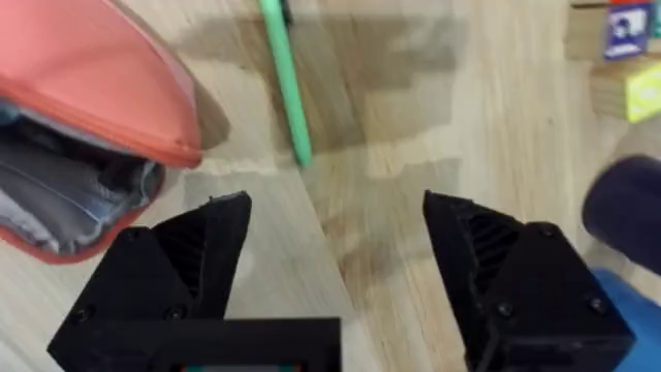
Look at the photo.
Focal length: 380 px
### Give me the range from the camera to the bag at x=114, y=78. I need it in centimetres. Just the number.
14.2

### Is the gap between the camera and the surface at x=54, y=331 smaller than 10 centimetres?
no

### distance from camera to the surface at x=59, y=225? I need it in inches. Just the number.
6.1

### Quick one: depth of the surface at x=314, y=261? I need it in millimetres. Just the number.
274

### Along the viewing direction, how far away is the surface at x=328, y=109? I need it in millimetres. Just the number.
234

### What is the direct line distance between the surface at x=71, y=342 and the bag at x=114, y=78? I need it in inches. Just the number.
3.6

